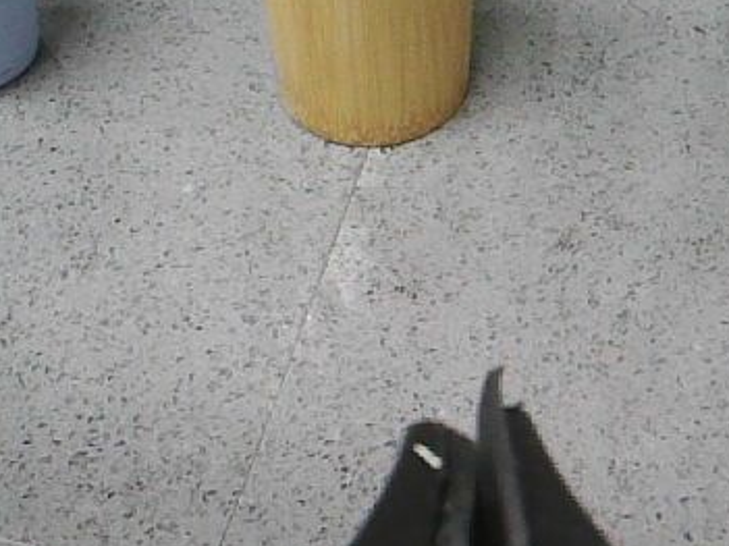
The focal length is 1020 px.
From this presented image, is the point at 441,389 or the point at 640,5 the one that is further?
the point at 640,5

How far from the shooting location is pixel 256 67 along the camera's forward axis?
0.434 m

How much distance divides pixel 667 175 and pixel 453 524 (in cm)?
32.3

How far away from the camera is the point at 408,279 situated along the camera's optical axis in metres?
0.368

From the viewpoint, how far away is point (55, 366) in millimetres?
356

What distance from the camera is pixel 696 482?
1.041 feet

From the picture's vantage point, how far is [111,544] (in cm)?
31.8

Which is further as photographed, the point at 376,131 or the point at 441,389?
the point at 376,131

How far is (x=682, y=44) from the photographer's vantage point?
42.9 cm

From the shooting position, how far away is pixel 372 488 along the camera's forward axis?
12.74 inches

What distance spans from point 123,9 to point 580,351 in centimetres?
25.7

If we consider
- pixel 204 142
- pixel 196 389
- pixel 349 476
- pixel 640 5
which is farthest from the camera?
pixel 640 5

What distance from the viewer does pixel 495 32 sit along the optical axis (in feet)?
1.441

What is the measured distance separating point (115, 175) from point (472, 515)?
33.2 cm

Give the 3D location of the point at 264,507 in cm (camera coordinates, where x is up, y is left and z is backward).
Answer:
(-7.1, 3.0, -32.2)

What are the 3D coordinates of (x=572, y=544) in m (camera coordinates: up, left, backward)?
(-0.022, -0.017, -0.085)

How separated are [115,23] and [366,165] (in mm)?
140

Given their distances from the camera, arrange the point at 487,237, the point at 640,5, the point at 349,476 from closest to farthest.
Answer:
the point at 349,476 → the point at 487,237 → the point at 640,5

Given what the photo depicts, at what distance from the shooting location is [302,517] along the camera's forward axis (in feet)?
1.048

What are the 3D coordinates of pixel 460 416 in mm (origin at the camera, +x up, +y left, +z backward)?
(-47, -31, -336)

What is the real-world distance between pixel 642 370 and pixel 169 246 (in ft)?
0.575

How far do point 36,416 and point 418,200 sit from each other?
0.152 metres

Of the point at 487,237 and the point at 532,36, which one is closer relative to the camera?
the point at 487,237
